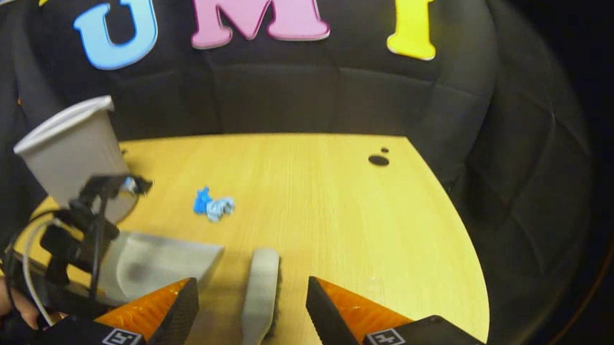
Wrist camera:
What distance is the spot at pixel [67, 108] from the camera at in cm? Just the number. -> 45.0
Please tell me the depth of the ungrasped broom located at [257, 309] as seen from the camera. Use cm. Just the number. -> 20.5
Can you estimate how far the spot at pixel [193, 141] is from the ungrasped broom located at [257, 309] in cm? Just the number. -> 57.6
Is the spot at pixel [73, 179] or the spot at pixel [254, 180] the nearer one? -> spot at pixel [73, 179]
Camera distance of the spot at pixel [129, 60] in cm? Just the number. -> 41.8
Has the spot at pixel [344, 95] got more than 30 cm of space between it and the camera? Reply YES or NO. -> YES
Checking: how far is the spot at pixel [117, 85] from my camera right now in cm? Just the number. -> 45.9
What's the camera's distance to the spot at pixel [193, 141] in cm? Just the number. -> 61.5
